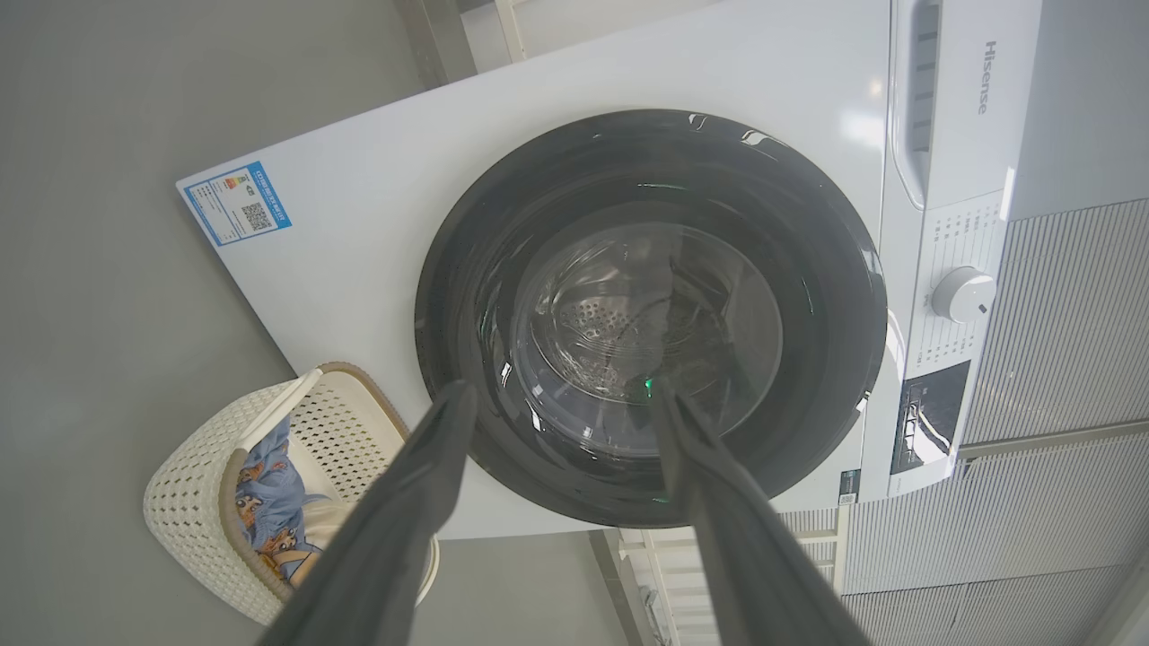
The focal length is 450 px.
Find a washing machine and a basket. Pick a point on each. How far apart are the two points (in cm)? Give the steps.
Washing machine: at (664, 205), depth ≈ 40.5 cm
Basket: at (348, 432), depth ≈ 54.5 cm
Offset in the image plane ≈ 43.6 cm
Depth offset = 54.5 - 40.5 = 14.0 cm
Distance = √(offset in the image plane² + depth offset²) = √(43.6² + 14.0²) = 45.8 cm
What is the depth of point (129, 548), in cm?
36.5
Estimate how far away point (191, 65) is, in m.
0.50
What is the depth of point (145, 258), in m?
0.43
